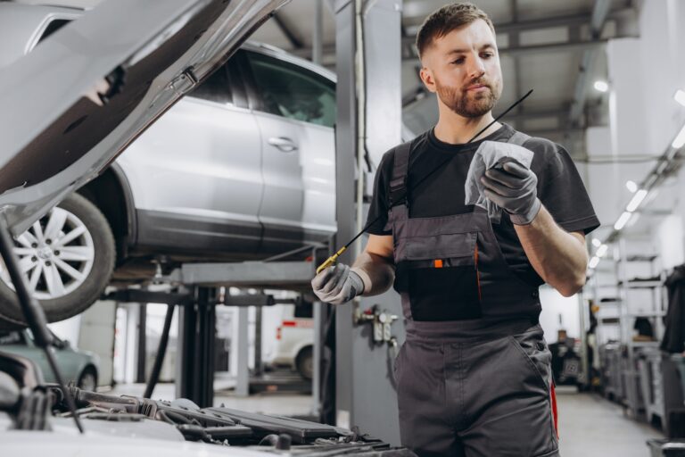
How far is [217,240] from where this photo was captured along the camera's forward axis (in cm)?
350

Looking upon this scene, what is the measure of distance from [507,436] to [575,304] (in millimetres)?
16928

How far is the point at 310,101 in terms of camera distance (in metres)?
4.13

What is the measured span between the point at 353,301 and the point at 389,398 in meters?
0.49

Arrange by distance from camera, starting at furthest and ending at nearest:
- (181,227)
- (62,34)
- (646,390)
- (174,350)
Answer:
(174,350) > (646,390) > (181,227) > (62,34)

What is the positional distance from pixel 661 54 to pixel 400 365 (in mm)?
8392

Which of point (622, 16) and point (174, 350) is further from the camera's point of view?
point (174, 350)

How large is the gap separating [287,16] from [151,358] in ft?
23.5

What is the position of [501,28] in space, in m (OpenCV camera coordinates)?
(2.25, -2.83, 9.67)

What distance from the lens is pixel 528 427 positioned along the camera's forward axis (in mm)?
1384

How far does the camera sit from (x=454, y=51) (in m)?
1.57

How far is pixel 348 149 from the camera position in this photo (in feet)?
10.6

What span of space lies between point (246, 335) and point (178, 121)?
6.82 m

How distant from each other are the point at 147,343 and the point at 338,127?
36.1 feet

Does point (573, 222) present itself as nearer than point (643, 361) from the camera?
Yes

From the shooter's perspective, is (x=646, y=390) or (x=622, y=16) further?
(x=622, y=16)

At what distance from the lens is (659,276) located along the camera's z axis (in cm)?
863

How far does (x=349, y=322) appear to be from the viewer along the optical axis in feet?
10.2

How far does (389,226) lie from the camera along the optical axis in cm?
168

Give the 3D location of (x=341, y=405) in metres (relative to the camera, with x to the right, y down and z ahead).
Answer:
(-0.01, 0.81, 3.12)

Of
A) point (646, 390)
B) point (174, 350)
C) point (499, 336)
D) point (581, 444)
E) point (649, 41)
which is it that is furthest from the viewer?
point (174, 350)

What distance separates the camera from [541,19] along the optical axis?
31.9ft

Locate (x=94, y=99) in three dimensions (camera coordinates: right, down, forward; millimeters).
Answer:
(-386, -200, 1062)
